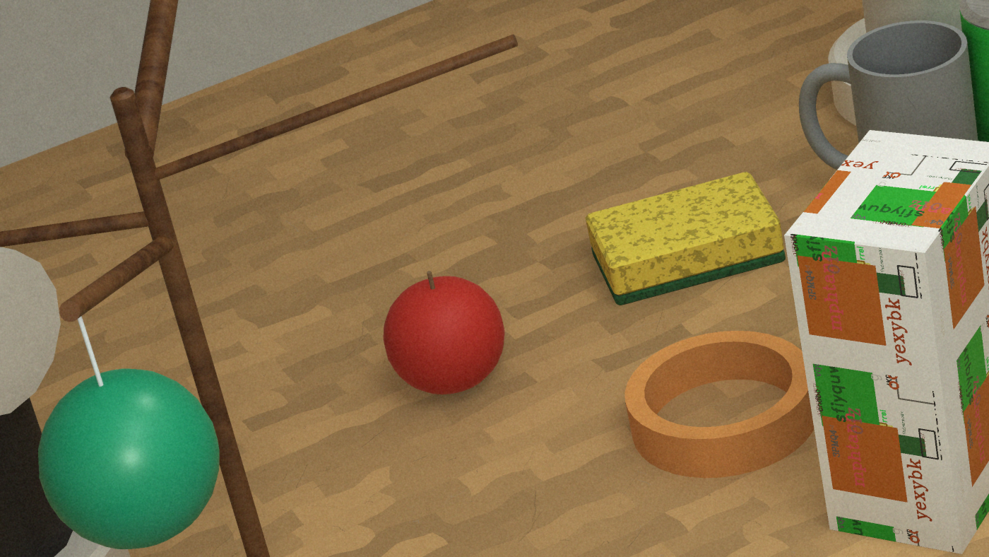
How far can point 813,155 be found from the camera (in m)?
1.58

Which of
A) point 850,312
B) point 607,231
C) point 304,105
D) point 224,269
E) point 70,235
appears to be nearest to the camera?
point 70,235

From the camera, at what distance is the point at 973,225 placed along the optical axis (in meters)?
1.19

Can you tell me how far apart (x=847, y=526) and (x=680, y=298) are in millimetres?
244

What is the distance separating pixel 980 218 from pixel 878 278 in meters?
0.07

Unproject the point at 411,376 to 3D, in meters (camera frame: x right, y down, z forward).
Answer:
(-0.044, 0.052, 1.409)

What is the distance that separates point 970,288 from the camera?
47.19 inches

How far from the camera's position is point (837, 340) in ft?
3.94

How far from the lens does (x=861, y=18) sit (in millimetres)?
1716

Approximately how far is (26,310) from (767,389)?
388mm

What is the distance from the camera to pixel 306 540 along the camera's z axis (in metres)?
1.34

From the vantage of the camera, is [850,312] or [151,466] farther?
[850,312]

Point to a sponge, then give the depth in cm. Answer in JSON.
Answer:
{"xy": [684, 238], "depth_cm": 147.0}

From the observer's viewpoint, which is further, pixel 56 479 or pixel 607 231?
pixel 607 231

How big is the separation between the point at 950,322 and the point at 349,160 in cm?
58.9

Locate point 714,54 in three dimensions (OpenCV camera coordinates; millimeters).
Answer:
(142, -145, 1713)

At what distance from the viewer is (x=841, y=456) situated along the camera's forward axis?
1.24 metres

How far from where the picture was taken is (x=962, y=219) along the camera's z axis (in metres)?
1.18
